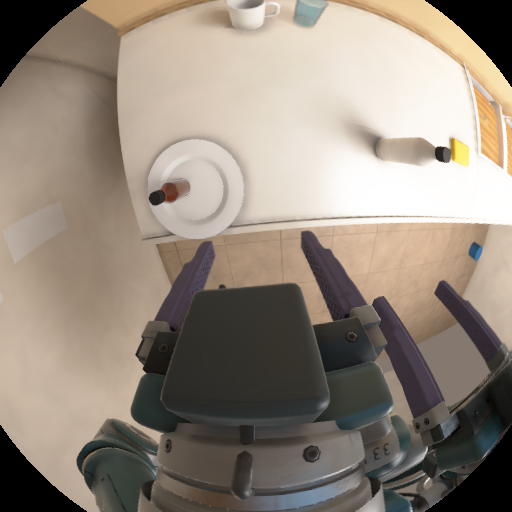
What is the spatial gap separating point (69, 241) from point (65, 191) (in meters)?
0.265

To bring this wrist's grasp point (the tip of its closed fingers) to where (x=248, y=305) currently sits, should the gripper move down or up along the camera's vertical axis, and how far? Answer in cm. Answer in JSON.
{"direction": "down", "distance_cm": 2.3}

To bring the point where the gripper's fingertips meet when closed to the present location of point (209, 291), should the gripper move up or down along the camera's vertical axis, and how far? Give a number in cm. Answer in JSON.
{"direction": "down", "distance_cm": 2.1}

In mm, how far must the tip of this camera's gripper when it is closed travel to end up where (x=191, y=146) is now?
349

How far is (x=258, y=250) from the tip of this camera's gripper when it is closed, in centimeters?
135.2

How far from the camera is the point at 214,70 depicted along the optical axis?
27.7 cm

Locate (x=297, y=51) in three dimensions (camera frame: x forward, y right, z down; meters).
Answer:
(0.244, 0.103, -0.506)

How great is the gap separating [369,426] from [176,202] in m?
0.592

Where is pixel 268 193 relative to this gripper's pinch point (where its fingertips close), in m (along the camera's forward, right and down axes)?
(0.268, 0.030, -0.143)

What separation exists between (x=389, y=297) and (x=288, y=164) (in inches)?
87.09

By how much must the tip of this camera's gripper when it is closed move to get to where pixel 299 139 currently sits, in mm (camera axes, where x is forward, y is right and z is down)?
(201, 102, -265)

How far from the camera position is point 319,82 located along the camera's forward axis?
289 mm

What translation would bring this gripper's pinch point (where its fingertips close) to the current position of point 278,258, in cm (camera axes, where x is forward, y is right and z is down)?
(138.6, 18.9, 3.2)

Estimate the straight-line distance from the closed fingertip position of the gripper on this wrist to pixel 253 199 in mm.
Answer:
304

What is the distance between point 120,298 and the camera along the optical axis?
0.973 m

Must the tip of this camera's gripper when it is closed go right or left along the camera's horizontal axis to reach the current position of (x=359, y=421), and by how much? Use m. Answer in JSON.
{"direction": "right", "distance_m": 0.026}

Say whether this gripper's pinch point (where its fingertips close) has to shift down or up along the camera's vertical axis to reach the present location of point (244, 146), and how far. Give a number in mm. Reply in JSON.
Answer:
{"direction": "up", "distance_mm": 246}

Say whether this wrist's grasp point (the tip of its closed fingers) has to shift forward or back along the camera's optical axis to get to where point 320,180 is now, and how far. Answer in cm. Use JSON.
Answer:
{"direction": "forward", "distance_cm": 24.8}

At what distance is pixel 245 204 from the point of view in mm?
450

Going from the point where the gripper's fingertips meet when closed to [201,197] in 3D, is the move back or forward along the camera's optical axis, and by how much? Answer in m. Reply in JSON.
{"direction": "forward", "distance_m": 0.267}
